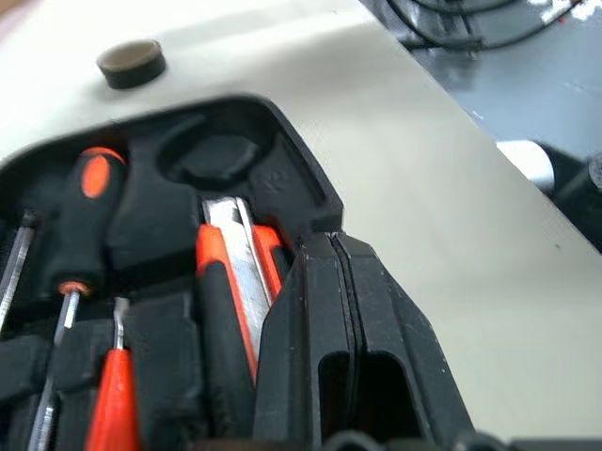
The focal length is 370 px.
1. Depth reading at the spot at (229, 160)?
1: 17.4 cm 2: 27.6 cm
1
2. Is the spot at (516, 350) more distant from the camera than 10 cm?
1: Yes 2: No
1
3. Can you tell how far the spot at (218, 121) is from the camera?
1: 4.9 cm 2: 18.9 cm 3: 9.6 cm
2
